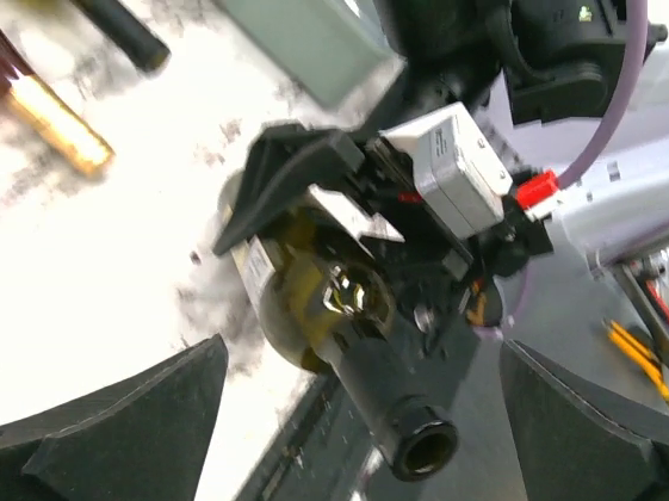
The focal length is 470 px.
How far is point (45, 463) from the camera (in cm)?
7.0
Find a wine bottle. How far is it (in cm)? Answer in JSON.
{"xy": [25, 94], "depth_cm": 30.5}
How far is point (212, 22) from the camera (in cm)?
47.7
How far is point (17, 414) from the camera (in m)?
0.276
